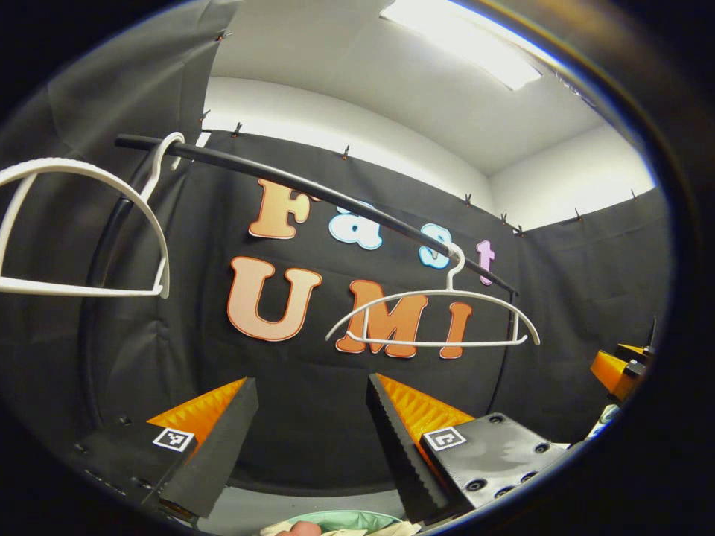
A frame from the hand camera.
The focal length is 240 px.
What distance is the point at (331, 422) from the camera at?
Depth: 780 mm.
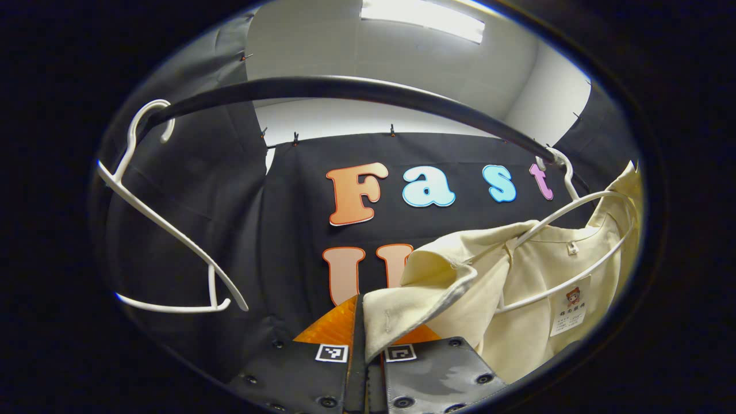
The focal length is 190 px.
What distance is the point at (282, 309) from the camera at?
Depth: 554 mm.
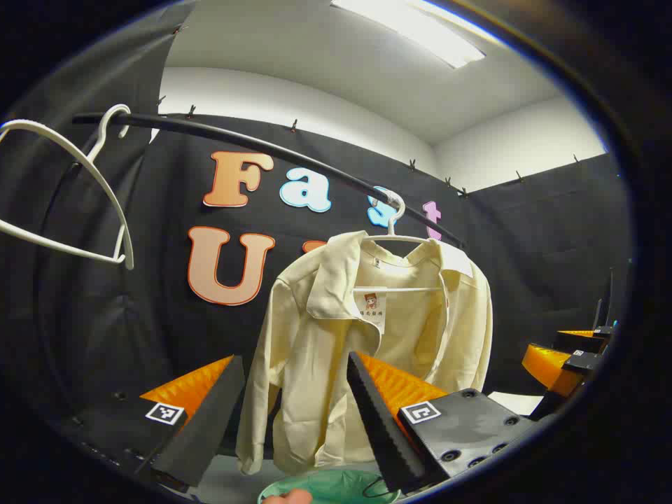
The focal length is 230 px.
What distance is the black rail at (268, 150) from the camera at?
Depth: 256 mm.
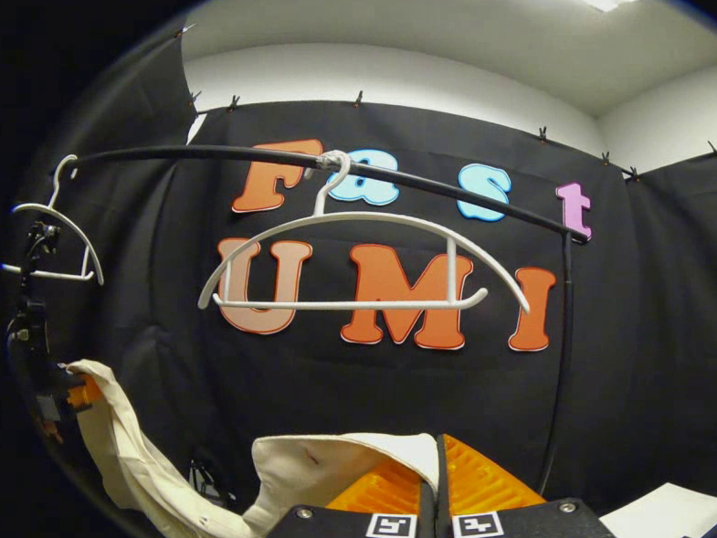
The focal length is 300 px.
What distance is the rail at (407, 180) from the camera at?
Depth: 347 mm.
